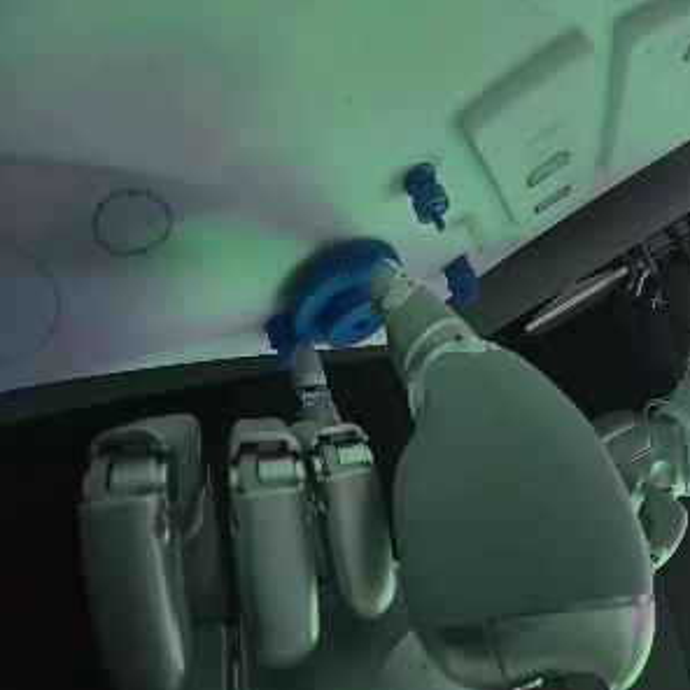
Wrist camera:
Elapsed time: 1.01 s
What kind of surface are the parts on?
A pale surface under greenish light
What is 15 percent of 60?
9
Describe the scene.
A metallic-looking robot hand pinches a blue toothed gear over a pale, green-lit surface. Smaller blue parts lie nearby, and outlines are marked on the surface. Part of another robot hand shows at the right edge.
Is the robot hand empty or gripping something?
The robot hand is gripping something between its thumb and a finger.
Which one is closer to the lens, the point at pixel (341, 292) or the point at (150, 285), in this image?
point at (150, 285)
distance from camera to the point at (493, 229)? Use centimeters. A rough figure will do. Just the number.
18
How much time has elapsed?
1.01 s
